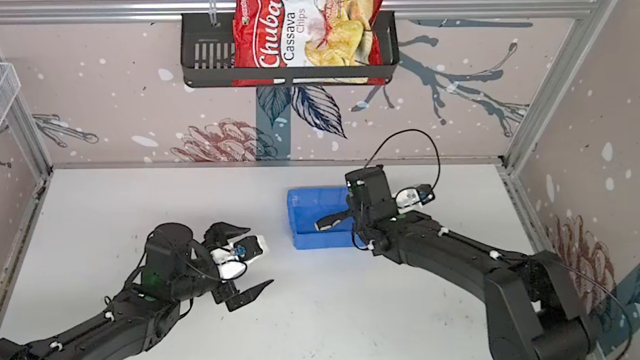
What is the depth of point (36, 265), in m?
1.073
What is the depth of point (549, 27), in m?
0.994
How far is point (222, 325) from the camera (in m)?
0.963
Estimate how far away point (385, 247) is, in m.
0.736
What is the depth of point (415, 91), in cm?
112.9
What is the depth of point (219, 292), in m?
0.792
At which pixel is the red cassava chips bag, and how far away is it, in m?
(277, 26), 0.891 m
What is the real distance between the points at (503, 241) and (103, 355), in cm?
89.6
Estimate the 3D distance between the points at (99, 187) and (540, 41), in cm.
104.5
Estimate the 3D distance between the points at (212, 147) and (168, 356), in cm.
53.8
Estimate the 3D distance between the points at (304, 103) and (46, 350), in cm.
83.3
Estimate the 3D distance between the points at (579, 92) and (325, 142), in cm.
54.3
